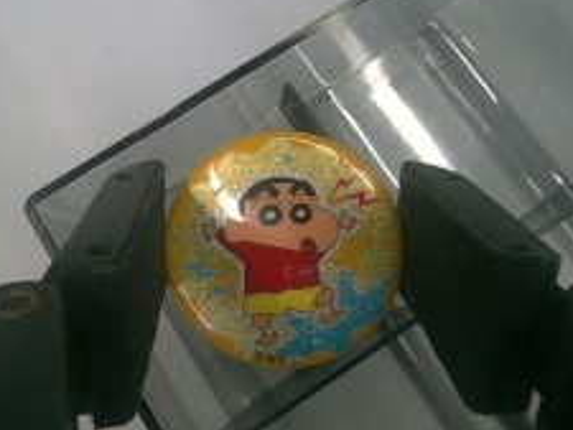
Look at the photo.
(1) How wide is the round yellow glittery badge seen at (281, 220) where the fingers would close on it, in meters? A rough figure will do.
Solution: About 0.04m.
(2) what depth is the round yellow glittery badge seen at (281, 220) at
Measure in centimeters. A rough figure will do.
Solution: It's about 8cm away.
